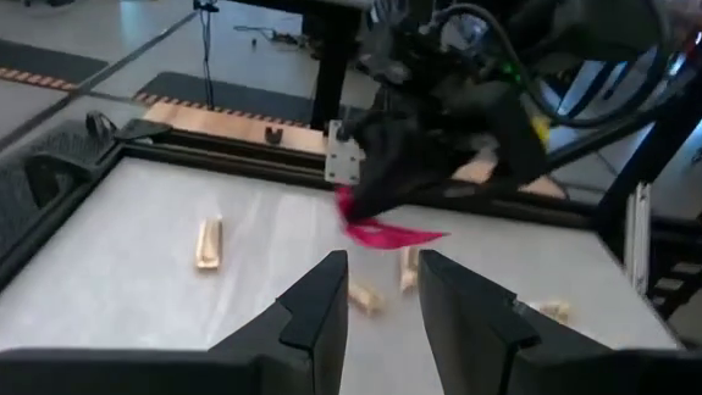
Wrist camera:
From the lens, pixel (391, 341) is about 39.1 cm away.
Between pixel (270, 53) and pixel (548, 200), the one that comes first in depth is pixel (548, 200).
Of the two, pixel (622, 309) and pixel (54, 131), the farther is pixel (54, 131).
Seen from the camera, pixel (528, 318) lies at a depth of 6.7 cm.
